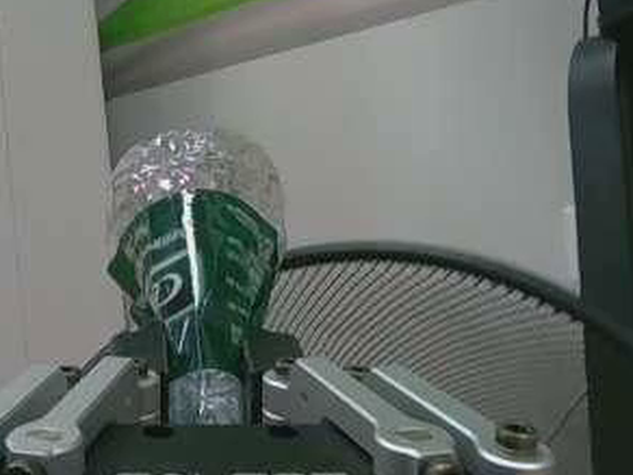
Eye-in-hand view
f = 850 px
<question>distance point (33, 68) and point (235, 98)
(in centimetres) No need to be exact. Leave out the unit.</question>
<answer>36</answer>
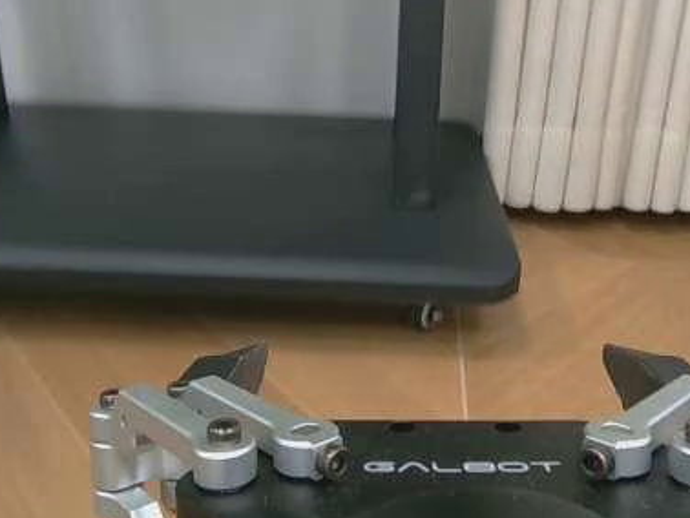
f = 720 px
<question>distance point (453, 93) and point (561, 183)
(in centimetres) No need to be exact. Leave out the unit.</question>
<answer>19</answer>
